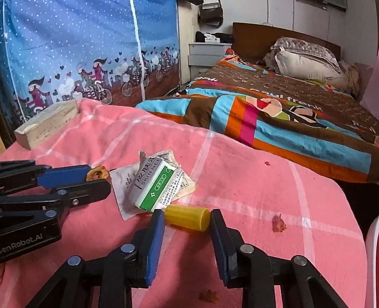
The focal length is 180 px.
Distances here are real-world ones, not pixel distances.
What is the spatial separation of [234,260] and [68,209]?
4.23 inches

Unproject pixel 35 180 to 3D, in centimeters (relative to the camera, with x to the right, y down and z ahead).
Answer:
(-13.8, 2.1, 11.7)

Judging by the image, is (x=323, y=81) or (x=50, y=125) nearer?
(x=50, y=125)

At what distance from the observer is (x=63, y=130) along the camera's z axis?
0.240 meters

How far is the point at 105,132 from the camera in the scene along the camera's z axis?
229 mm

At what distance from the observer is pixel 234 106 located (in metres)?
0.462

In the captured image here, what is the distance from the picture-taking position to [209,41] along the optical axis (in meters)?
1.755

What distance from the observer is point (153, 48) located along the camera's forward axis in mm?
1112

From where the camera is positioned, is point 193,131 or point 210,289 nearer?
point 210,289

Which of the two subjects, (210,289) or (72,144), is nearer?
(210,289)

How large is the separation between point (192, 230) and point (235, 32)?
7.760 feet

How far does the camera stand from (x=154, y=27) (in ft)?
3.474

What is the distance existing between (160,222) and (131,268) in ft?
0.132

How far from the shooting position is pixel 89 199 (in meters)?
0.121

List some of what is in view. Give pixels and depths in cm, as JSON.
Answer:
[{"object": "yellow cap", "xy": [187, 218], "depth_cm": 10.8}]

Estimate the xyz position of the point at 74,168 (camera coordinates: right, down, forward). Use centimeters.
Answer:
(-10.7, 1.1, 14.5)

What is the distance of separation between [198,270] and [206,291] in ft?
0.047

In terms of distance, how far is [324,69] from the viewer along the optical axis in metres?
1.242
